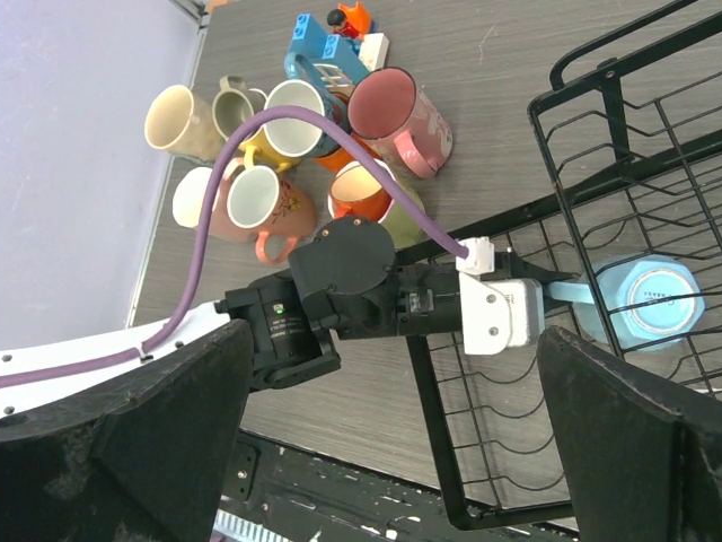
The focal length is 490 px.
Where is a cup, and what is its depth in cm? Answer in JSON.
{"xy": [397, 121], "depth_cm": 51.4}
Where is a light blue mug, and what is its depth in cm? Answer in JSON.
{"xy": [646, 279], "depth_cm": 35.4}
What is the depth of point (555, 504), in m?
0.454
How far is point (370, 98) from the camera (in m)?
0.535
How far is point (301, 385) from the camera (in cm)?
63.5
